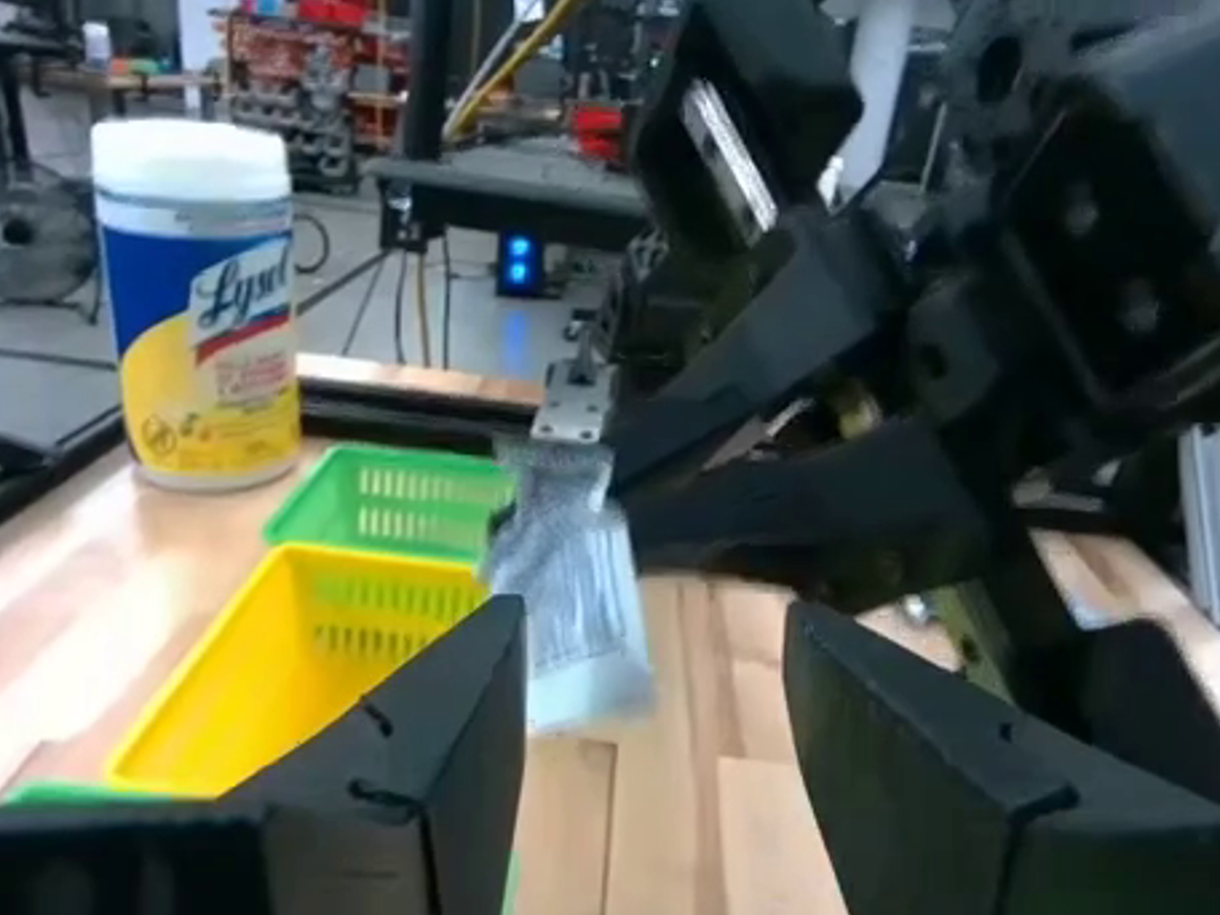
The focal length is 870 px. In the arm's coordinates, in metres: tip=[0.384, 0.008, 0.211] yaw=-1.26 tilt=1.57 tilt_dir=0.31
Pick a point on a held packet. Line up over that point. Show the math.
Held packet: pixel (573, 579)
Going straight down, the gripper lands at: (654, 704)
Gap right in the image ≈ -0.012 m
Gap up in the image ≈ 0.019 m
Image right, in the arm's axes = (cos(yaw), sin(yaw)) = (cos(-1.26), sin(-1.26)) = (0.306, -0.952)
Image up, in the arm's axes = (-sin(yaw), cos(yaw)) = (0.952, 0.306)
Move = gap right × image right + gap up × image up = -0.012 × (0.306, -0.952) + 0.019 × (0.952, 0.306) = (0.014, 0.017) m
Target = tip + move = (0.384, 0.008) + (0.014, 0.017) = (0.398, 0.025) m
Distance to move = √(0.014² + 0.017²) = 0.022 m
Already lined up (within 0.02 m)? 0.022 ≥ 0.02, so no
